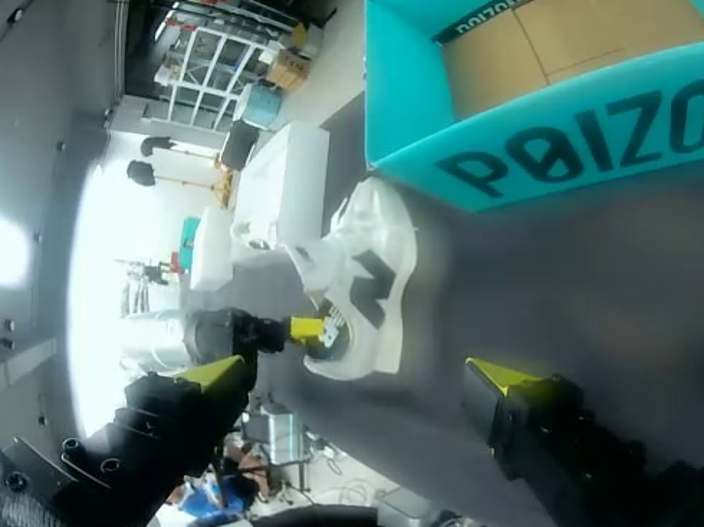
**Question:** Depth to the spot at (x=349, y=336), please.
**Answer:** 0.38 m

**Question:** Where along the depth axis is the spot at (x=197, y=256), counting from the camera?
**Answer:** 1.25 m

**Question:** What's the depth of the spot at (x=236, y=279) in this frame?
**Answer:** 1.14 m

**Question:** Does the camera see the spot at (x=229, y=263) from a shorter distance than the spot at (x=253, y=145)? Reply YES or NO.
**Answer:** YES

